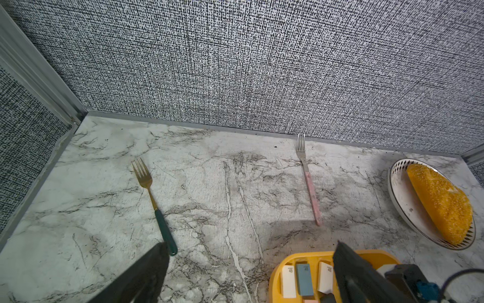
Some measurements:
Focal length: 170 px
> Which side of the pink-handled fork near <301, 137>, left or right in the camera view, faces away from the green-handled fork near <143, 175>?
right
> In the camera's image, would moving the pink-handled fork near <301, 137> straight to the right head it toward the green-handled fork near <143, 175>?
no
